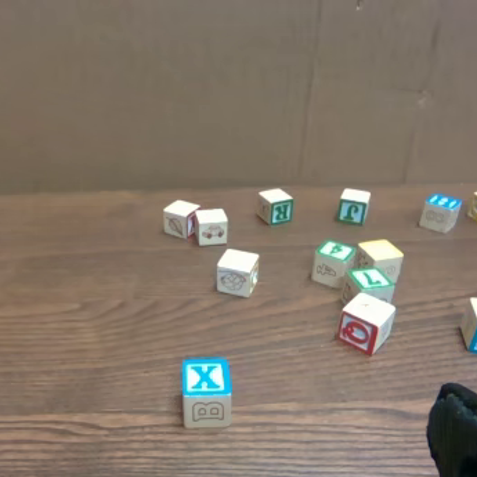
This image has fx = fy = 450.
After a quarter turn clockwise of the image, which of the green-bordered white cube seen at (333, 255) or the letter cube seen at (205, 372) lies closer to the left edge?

the letter cube

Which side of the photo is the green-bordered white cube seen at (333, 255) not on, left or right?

left

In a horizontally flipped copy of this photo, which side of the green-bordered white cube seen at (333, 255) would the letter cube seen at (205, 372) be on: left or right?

right

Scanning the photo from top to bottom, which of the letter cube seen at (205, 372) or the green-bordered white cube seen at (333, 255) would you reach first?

the green-bordered white cube

